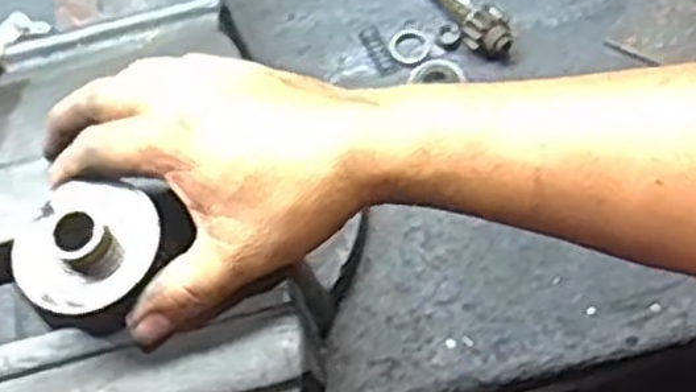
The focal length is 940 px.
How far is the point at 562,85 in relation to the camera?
1.350ft

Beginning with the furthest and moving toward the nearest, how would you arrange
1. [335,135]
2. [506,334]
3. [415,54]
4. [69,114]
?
[415,54] → [506,334] → [69,114] → [335,135]

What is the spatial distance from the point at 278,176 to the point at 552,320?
1.148 feet

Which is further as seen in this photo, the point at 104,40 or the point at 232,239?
the point at 104,40

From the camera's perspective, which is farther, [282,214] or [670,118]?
[282,214]

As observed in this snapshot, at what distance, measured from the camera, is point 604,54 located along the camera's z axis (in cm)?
76.8

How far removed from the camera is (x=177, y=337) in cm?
43.8

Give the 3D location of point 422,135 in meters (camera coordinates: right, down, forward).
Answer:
(0.033, -0.026, 0.404)

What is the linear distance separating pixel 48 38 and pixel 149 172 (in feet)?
0.837

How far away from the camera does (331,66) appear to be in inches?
32.06

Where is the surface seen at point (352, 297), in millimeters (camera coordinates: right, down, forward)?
(5, 76, 713)

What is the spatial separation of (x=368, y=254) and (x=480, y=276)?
0.289 feet

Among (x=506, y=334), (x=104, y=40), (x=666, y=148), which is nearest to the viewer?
(x=666, y=148)

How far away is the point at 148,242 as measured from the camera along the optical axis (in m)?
0.433

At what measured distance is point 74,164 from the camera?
1.449 feet

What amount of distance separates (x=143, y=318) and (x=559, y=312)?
1.203 ft

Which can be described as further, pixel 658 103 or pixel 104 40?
pixel 104 40

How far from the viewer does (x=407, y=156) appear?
40.6 centimetres

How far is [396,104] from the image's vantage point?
41.9 cm

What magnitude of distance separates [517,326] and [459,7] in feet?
0.922

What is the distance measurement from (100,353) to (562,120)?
0.760 feet

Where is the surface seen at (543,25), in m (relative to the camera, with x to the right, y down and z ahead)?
(0.170, -0.148, 0.798)

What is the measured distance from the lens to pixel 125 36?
62.0 cm
